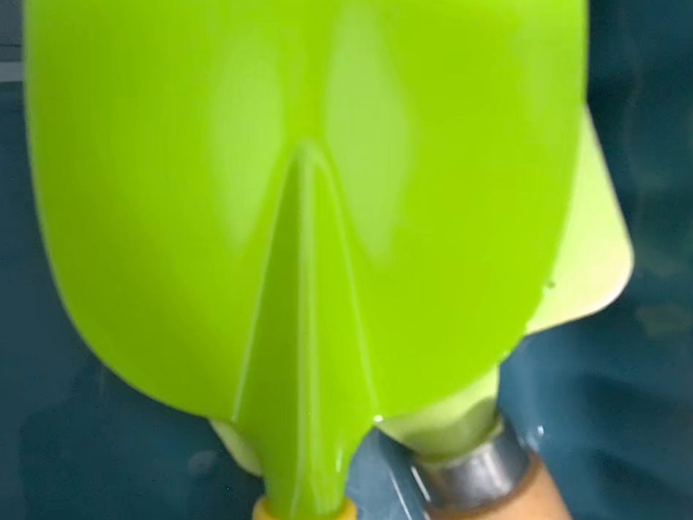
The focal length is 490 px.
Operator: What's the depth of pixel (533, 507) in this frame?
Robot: 3.1 inches
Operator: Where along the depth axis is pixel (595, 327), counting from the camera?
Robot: 3.5 inches
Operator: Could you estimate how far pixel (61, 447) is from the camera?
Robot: 2.7 inches
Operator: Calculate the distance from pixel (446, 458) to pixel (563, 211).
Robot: 1.6 inches
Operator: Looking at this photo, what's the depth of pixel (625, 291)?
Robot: 3.3 inches
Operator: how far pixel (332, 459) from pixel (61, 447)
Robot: 1.7 inches
